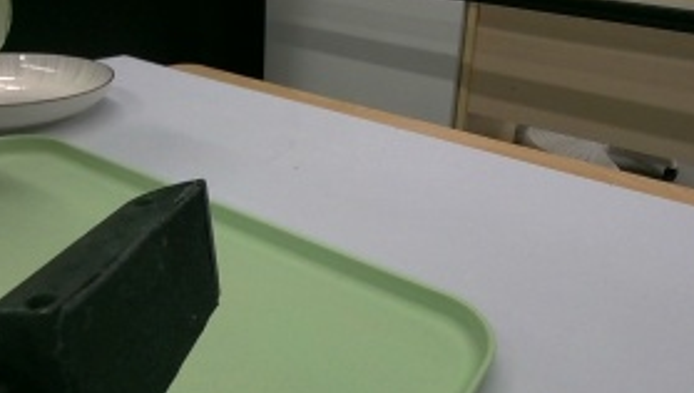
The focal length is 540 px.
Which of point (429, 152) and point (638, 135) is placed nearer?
point (429, 152)

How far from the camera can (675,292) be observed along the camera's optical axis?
0.906 ft

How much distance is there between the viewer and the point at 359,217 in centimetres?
34.7

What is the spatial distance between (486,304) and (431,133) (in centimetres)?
31.7

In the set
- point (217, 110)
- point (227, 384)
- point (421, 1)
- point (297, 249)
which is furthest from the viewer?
point (421, 1)

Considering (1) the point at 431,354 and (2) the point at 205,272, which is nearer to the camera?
(2) the point at 205,272

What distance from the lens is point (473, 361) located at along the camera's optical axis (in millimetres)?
227

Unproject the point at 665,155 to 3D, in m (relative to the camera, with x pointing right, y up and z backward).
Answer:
(0.792, 0.100, -1.251)

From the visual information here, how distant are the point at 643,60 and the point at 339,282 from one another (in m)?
1.225

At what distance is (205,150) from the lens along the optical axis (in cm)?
44.2

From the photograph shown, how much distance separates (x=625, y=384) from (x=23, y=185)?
0.365 meters

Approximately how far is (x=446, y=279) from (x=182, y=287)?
218mm

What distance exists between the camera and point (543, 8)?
1.067 metres

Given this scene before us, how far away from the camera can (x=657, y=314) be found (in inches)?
10.24

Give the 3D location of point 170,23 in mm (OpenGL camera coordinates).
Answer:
(-363, 362, -1162)

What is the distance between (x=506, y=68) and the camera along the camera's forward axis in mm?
1426

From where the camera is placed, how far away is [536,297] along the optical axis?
27.3 centimetres

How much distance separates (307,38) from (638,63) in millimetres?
1018

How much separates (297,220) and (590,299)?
0.177 meters

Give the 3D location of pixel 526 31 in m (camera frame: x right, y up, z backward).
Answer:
(0.470, 0.435, -1.353)

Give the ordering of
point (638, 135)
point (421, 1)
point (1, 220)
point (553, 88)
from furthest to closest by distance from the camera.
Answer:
point (421, 1), point (553, 88), point (638, 135), point (1, 220)

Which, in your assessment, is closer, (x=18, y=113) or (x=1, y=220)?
(x=1, y=220)

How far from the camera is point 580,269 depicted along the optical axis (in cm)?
29.5
